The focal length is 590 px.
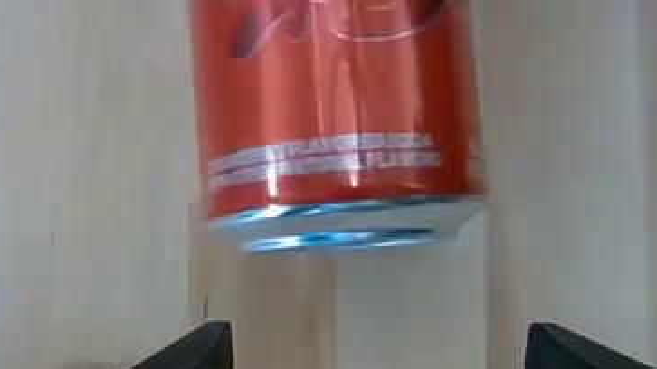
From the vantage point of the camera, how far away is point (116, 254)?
0.172 metres

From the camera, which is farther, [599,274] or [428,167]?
[599,274]

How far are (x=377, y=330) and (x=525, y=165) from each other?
0.065 m

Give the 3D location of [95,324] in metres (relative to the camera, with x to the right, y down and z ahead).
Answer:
(-0.069, 0.042, 0.170)

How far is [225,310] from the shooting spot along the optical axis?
169 mm

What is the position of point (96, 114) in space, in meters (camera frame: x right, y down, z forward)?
(-0.070, -0.021, 0.178)

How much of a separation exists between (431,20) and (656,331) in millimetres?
115

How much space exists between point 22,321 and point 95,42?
0.086 meters

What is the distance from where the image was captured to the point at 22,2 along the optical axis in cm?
18.4

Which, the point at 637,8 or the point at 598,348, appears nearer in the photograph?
the point at 598,348

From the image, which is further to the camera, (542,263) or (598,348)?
(542,263)

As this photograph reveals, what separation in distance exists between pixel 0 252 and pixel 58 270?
0.019m

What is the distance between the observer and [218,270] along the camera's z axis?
17.1 cm

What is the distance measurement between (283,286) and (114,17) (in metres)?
0.096

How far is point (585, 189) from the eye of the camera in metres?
0.171

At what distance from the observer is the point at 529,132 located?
0.569ft

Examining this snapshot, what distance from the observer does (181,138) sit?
0.579ft

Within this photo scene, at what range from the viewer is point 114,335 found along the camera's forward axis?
0.555 feet

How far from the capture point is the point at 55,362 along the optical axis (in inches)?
6.63

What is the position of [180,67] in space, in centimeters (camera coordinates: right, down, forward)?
(-4.4, -3.4, 17.9)

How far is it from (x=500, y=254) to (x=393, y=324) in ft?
0.122
